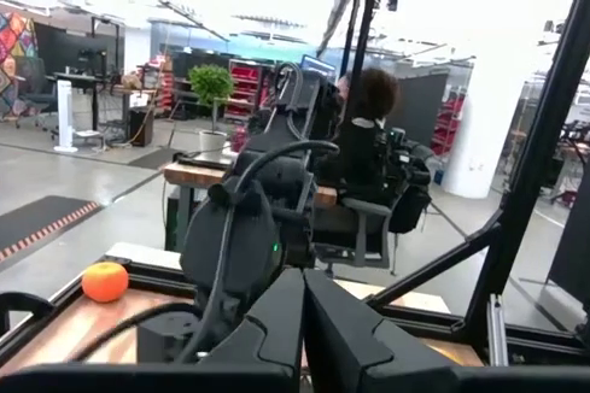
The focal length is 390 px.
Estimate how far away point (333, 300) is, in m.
0.082
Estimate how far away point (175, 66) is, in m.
5.253
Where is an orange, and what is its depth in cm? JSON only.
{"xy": [105, 276], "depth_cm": 68.2}
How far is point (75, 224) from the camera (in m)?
3.030
